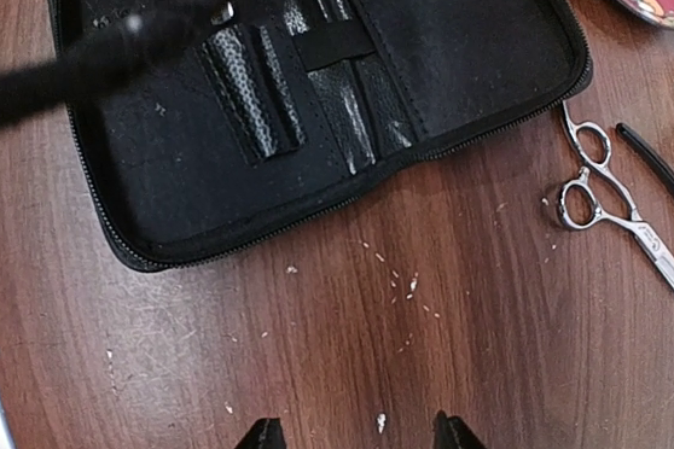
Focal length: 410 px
From the wrist camera's view, which side of the scissors near 645,235 faces toward the gripper: right or left? left
Say someone nudges the scissors near 645,235 straight away from the middle of the picture. Would it slide left or right? right
